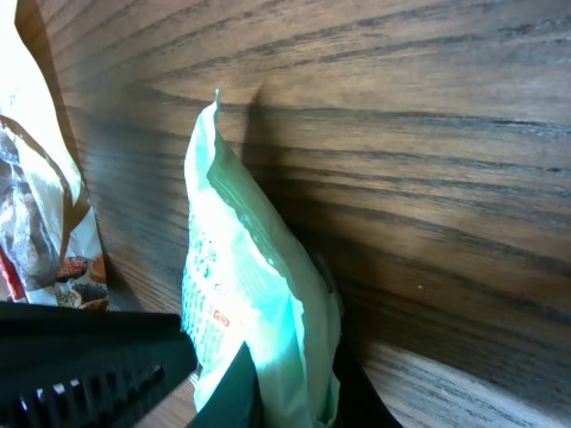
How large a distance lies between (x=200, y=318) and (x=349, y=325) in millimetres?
43

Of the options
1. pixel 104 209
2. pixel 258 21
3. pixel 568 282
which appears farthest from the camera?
pixel 104 209

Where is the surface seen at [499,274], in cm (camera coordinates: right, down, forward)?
(4.0, 1.1, 7.0)

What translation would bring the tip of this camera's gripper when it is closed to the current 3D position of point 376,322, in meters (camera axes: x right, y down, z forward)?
(0.019, -0.007, 0.001)

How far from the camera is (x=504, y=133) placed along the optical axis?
61mm

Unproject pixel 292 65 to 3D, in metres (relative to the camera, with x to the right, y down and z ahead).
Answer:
(0.002, -0.033, 0.086)

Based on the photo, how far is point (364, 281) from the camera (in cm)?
9.3

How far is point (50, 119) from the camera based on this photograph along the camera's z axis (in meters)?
0.180

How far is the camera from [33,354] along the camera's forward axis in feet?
0.360

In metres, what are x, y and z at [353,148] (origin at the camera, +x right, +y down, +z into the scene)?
(0.015, -0.014, 0.082)

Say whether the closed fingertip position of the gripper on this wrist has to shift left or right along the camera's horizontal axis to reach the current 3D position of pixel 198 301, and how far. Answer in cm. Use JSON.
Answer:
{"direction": "left", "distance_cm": 2.9}

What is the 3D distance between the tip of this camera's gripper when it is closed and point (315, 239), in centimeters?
2.9

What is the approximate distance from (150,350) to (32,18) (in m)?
0.149

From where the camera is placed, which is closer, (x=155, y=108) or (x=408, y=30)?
(x=408, y=30)

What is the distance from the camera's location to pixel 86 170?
19.1cm

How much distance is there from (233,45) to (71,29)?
9.2 cm

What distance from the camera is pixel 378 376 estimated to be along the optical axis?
0.336 feet

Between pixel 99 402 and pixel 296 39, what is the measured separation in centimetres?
12.6

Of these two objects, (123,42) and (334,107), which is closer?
(334,107)

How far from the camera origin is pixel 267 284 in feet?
0.245

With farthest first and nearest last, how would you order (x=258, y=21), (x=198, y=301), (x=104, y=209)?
1. (x=104, y=209)
2. (x=198, y=301)
3. (x=258, y=21)

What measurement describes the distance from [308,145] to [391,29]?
1.24 inches

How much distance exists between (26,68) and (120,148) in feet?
0.189

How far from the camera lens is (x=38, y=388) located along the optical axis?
0.112 meters

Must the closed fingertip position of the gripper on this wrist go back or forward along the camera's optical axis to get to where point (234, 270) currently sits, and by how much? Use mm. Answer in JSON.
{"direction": "back", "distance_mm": 17}

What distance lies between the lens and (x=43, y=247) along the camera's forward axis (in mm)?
201
